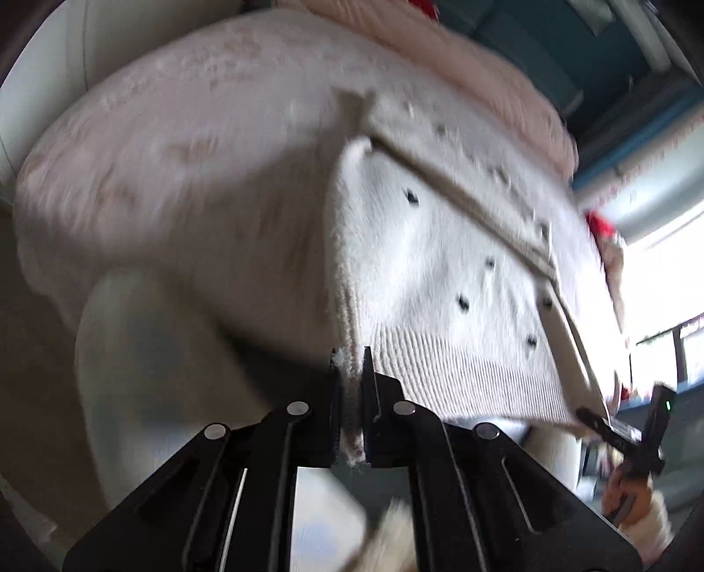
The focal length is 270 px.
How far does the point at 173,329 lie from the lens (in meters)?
0.161

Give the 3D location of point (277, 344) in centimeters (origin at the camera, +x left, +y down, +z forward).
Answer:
(5.6, 4.3, 19.8)

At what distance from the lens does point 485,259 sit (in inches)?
11.06

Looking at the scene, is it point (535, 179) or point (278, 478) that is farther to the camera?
point (535, 179)

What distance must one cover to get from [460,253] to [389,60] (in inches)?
27.78

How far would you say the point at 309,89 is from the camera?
1.128 ft

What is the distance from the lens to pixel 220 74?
279mm

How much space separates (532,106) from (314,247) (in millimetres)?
1532

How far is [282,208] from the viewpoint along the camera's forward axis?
0.800ft

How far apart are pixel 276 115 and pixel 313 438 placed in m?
0.356

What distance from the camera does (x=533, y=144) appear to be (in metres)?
1.019

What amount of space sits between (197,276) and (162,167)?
13.2 centimetres

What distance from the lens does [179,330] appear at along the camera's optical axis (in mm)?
164

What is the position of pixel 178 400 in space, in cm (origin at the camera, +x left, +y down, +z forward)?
(11.8, 7.7, 14.6)

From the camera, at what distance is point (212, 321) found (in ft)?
0.588

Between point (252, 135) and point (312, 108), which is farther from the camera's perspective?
point (312, 108)

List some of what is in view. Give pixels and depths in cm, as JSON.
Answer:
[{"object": "pale pink patterned bedspread", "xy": [198, 154], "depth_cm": 22.5}]

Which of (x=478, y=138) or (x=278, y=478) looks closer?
(x=278, y=478)
